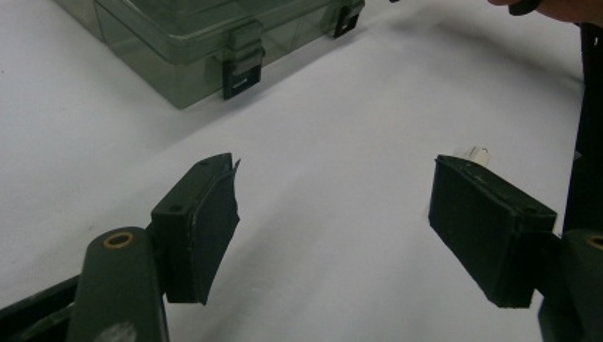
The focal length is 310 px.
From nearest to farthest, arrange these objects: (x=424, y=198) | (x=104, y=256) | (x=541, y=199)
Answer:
(x=104, y=256) → (x=424, y=198) → (x=541, y=199)

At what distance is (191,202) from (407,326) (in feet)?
0.387

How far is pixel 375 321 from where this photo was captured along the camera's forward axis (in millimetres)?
137

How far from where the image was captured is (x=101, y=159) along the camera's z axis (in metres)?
0.144

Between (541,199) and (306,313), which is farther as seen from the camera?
(541,199)

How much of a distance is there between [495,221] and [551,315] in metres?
0.021

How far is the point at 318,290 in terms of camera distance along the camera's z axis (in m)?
0.138

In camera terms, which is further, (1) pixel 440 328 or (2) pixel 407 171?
(2) pixel 407 171

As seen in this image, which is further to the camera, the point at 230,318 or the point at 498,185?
the point at 230,318

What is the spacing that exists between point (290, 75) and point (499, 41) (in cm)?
26.6

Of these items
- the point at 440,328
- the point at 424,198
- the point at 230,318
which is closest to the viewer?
the point at 230,318

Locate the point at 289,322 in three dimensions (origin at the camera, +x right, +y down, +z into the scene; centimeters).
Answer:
(-0.5, 6.2, 12.8)

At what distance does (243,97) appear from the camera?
0.622 feet

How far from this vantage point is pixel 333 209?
0.163 metres

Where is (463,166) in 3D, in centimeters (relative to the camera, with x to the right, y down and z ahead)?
(4.7, -0.1, 9.1)

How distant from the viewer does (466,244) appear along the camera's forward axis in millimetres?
84

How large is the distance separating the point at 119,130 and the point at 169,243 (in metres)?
0.112

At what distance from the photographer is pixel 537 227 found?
2.65 inches

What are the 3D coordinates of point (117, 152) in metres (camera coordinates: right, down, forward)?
(-0.088, -0.009, 0.149)

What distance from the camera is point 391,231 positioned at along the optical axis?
0.166 m

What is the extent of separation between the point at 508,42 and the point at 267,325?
1.254ft

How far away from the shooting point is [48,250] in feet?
0.390

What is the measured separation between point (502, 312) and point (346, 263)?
8.5 centimetres
